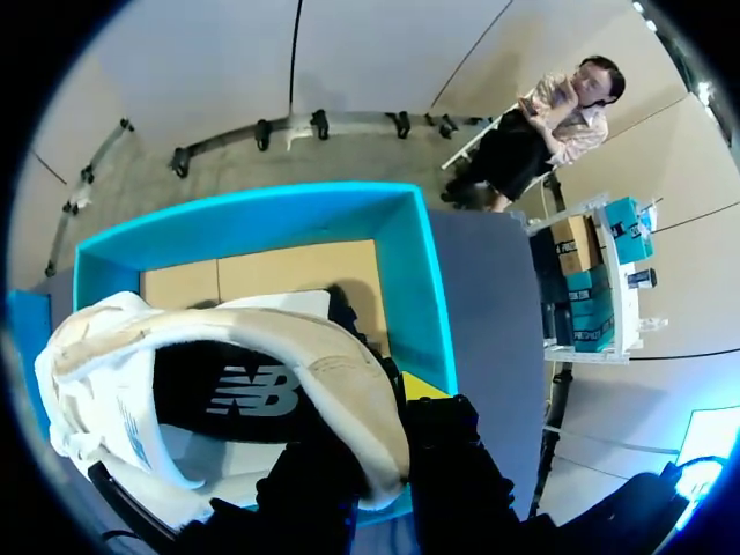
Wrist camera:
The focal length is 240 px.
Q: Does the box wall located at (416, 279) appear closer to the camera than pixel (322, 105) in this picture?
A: Yes.
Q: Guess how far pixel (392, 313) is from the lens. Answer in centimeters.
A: Approximately 28.9 centimeters.
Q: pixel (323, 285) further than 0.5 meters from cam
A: No.
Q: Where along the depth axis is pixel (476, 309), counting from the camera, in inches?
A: Approximately 14.4 inches.
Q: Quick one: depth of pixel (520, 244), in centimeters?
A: Approximately 41.9 centimeters.
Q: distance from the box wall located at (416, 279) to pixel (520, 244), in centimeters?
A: Approximately 31.9 centimeters.
